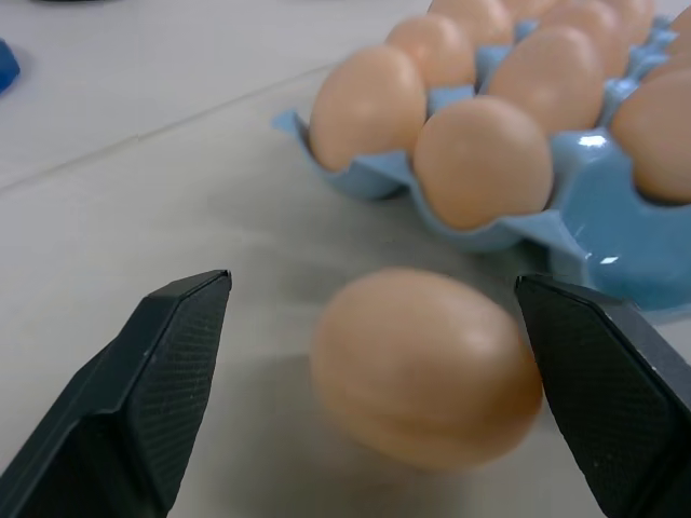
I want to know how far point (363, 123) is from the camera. 5.5 inches
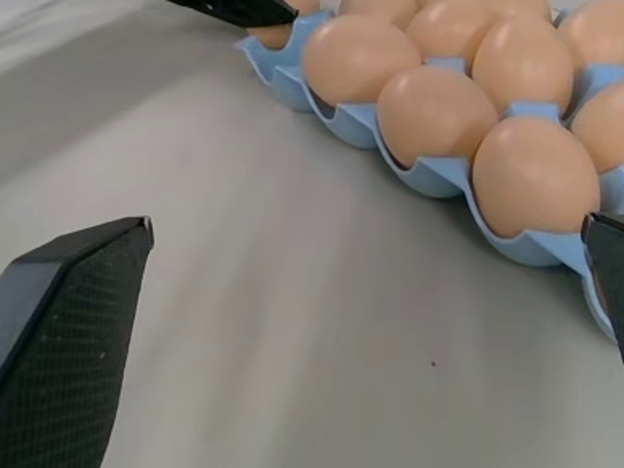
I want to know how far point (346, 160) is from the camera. 11.3 inches
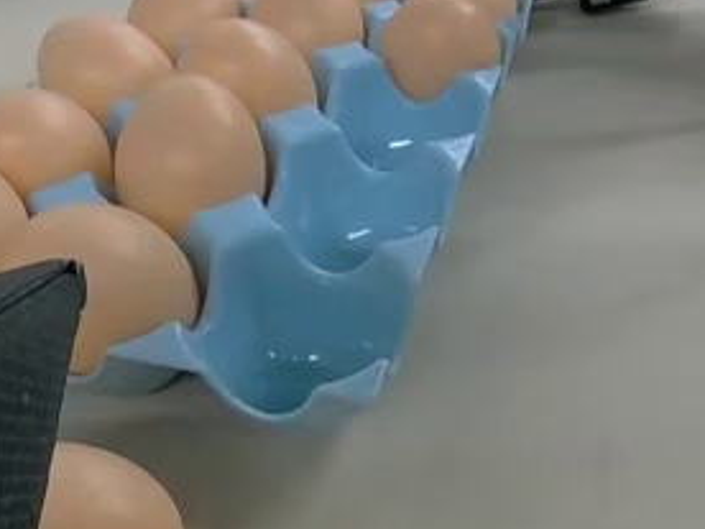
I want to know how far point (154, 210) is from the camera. 10.2 inches
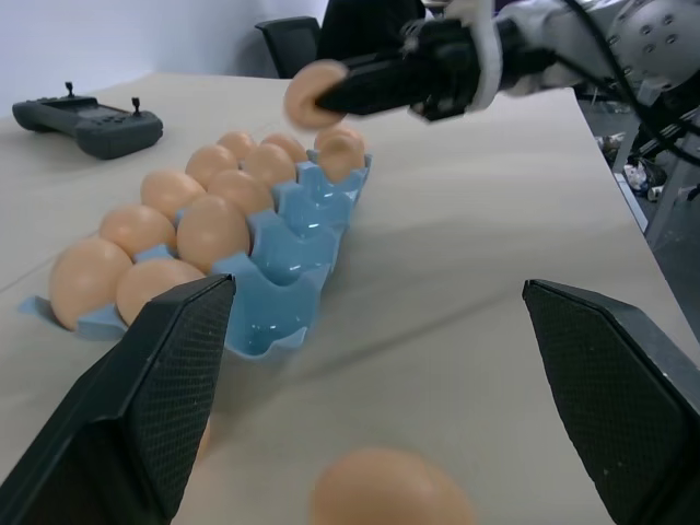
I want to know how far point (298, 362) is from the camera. 8.5 inches
